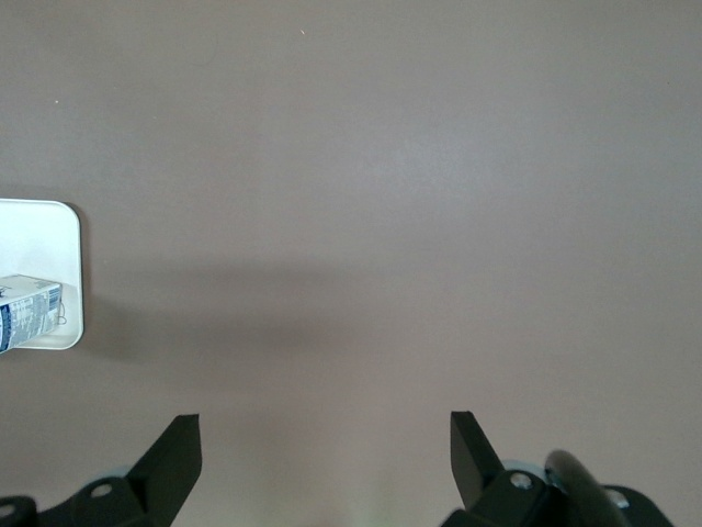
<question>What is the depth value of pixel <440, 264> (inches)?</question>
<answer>The z-distance from the camera to pixel <440, 264> is 24.5 inches.</answer>
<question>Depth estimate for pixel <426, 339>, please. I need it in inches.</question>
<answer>Pixel <426, 339> sits 25.1 inches from the camera.</answer>
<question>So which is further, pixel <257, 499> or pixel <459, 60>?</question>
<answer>Of pixel <257, 499> and pixel <459, 60>, the more distant from the viewpoint is pixel <257, 499>.</answer>
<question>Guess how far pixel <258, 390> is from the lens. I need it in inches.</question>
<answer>The depth of pixel <258, 390> is 25.6 inches.</answer>
